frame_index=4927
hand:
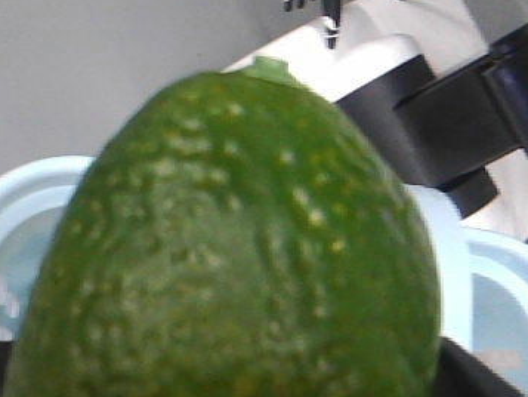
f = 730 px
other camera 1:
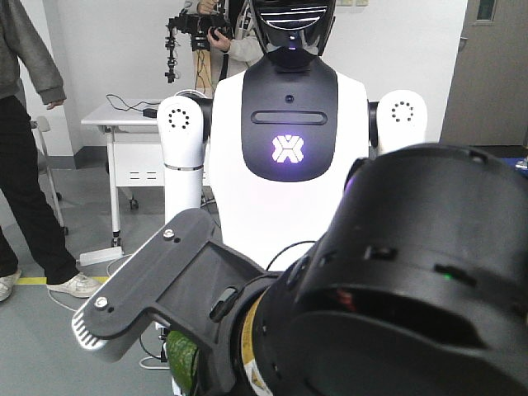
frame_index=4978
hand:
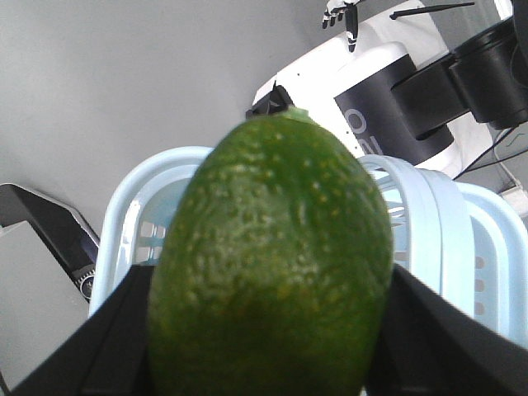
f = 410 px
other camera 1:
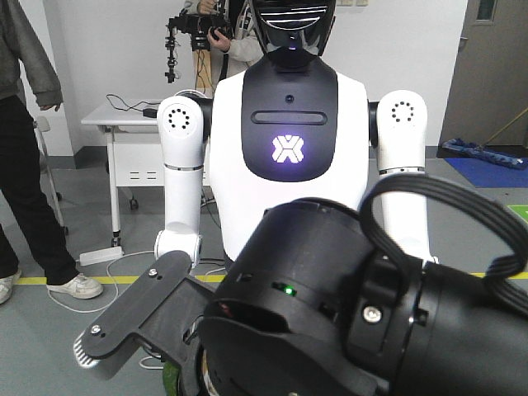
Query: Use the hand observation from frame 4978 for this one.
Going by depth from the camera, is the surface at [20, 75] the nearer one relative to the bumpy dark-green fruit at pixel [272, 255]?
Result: no
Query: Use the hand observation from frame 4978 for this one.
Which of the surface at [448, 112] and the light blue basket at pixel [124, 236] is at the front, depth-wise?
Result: the light blue basket at pixel [124, 236]
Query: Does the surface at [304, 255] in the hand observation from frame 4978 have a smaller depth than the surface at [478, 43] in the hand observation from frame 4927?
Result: yes
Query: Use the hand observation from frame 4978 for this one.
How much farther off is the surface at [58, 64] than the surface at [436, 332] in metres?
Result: around 0.971 m
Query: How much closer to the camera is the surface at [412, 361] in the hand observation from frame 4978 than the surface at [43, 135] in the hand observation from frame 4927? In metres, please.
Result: 1.093 m
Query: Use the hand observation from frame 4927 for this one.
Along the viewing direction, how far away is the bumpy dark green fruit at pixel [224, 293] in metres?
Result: around 0.082 m
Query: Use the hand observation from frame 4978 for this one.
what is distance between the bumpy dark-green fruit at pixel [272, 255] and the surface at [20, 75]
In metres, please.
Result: around 1.164 m
